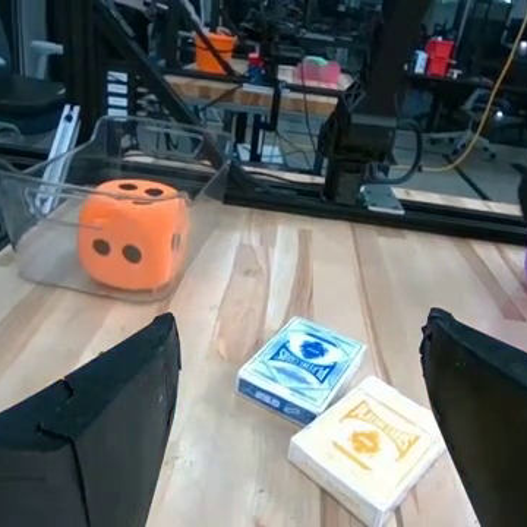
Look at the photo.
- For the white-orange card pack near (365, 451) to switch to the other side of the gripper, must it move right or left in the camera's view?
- Left.
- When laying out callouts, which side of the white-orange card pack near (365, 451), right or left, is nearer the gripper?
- Left.
